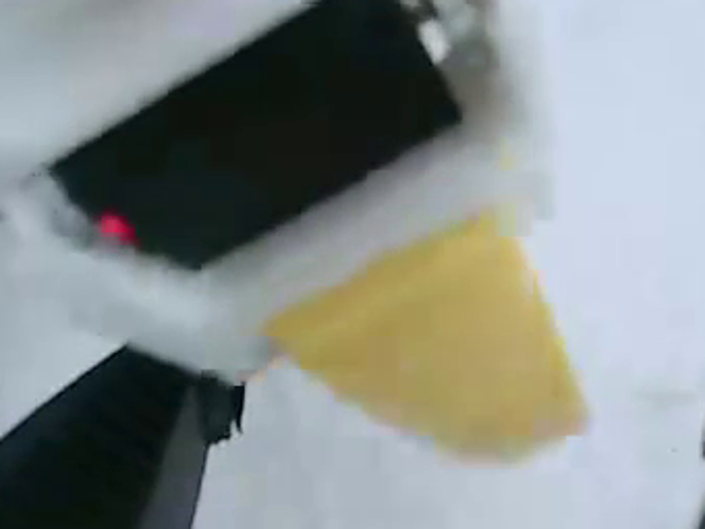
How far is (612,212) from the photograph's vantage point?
14.43 inches

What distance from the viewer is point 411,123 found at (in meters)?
0.077

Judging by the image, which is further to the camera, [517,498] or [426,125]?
[517,498]

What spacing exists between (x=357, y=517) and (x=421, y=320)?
8.27 inches

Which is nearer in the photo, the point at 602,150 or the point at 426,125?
the point at 426,125

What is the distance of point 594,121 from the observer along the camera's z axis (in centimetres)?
39.8

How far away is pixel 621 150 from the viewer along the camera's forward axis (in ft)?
1.271

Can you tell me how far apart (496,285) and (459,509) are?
0.214 m

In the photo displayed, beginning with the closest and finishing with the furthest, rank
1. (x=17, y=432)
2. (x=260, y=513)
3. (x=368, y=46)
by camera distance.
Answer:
(x=368, y=46) < (x=17, y=432) < (x=260, y=513)

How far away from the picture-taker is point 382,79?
0.072 meters

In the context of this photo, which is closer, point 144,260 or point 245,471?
point 144,260

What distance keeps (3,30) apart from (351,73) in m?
0.025

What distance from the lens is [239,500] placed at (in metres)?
0.292

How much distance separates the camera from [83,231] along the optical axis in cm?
7.7

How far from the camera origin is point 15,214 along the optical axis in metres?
0.074

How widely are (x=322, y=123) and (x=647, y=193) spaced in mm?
323

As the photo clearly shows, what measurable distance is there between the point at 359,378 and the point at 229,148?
0.033 m

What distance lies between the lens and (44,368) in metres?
0.319

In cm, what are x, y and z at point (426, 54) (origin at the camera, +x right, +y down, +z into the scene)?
(0.6, -1.6, 7.2)

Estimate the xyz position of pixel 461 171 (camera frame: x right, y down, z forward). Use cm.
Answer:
(0.9, -0.8, 8.1)

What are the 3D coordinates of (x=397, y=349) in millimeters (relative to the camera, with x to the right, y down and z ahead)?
(4, 8, 94)

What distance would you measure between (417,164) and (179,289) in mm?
25

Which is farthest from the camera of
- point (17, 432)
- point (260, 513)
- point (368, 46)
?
point (260, 513)
